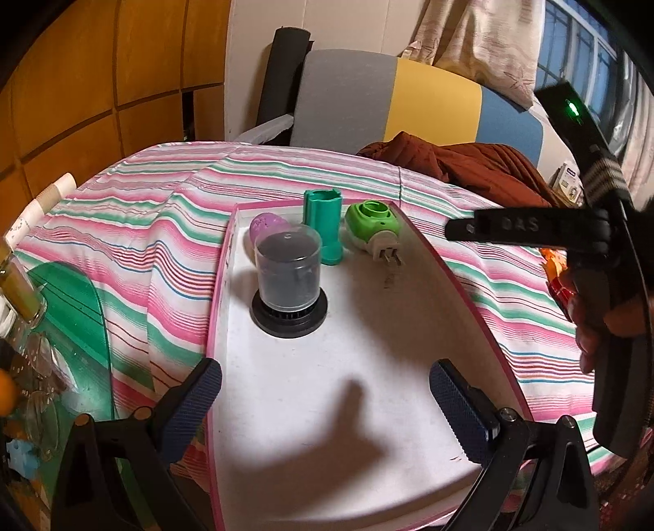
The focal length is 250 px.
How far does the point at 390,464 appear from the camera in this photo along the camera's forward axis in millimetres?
118

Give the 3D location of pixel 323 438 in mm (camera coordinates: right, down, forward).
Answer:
(-1, 90, 129)

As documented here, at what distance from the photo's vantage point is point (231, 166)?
0.400 metres

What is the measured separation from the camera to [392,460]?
0.120 metres

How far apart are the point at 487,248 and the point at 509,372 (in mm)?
235

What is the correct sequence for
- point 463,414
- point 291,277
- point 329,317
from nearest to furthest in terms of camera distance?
point 463,414, point 291,277, point 329,317

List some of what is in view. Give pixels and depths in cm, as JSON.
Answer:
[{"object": "upright teal plastic tube-shaped holder", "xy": [325, 225], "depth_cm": 23.0}]

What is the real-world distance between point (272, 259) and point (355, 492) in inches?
5.73

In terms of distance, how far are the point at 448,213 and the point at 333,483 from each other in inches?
15.04

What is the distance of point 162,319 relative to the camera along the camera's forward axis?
0.166 meters

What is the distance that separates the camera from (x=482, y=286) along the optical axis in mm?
243

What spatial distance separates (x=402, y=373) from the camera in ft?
0.536

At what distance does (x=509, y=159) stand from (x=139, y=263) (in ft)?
2.870

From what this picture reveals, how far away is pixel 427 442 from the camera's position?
127 millimetres

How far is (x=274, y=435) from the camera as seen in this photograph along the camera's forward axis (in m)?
0.127

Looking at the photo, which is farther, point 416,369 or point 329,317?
point 329,317

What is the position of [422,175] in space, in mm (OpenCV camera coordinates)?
(205, -232, 463)

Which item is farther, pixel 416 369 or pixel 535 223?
pixel 416 369
